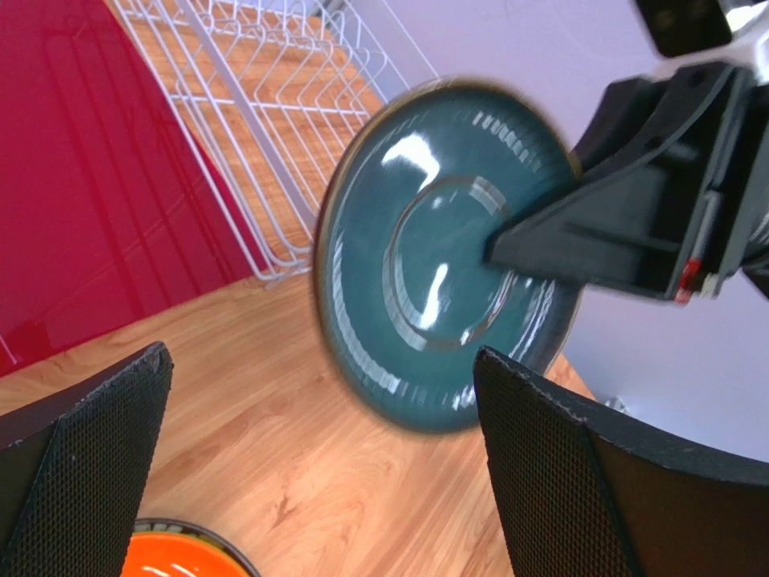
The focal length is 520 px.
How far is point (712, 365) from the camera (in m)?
0.655
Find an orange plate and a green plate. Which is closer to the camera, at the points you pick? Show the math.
Orange plate: at (163, 554), depth ≈ 26.5 cm
Green plate: at (455, 159), depth ≈ 19.6 cm
Compare the depths: 19.6 < 26.5
Answer: green plate
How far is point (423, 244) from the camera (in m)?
0.199
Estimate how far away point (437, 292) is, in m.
0.205
